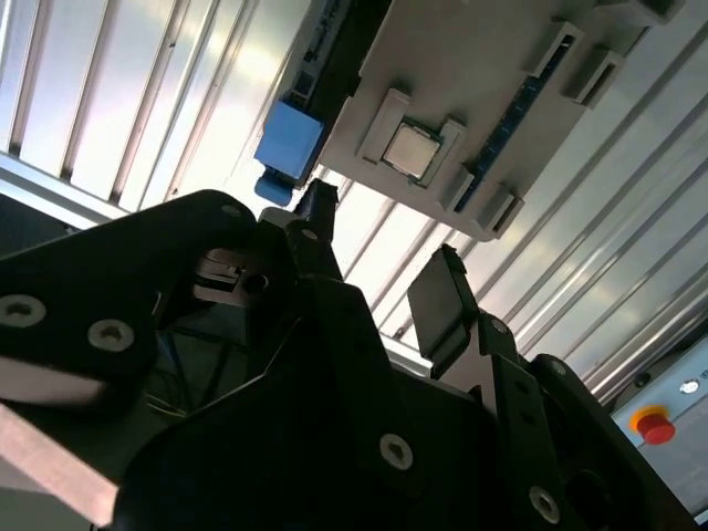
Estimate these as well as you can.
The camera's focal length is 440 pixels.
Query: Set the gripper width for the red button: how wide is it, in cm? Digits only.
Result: 2.8
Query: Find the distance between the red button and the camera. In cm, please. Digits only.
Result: 40.7
